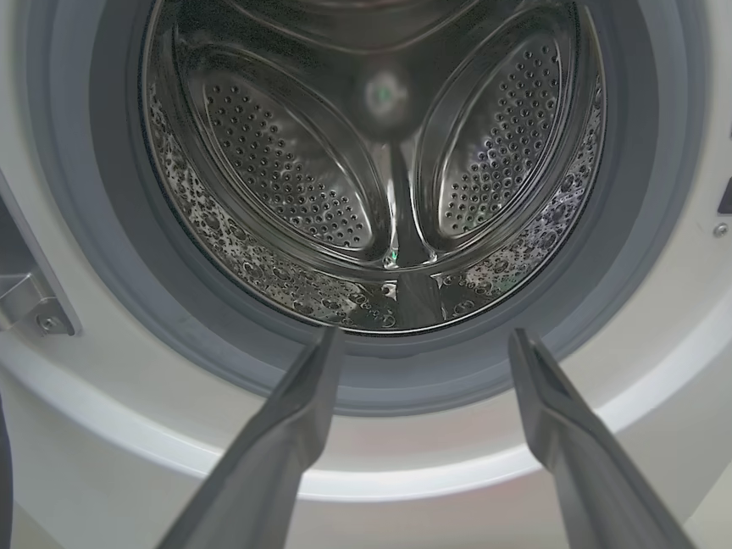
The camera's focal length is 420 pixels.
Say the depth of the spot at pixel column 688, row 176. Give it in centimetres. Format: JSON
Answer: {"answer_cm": 18.7}
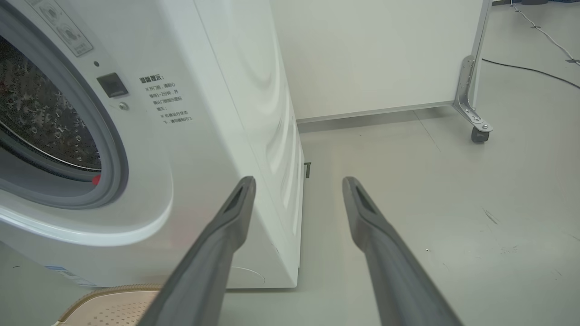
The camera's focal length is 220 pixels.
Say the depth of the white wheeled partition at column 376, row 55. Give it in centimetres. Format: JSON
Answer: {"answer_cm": 71.2}
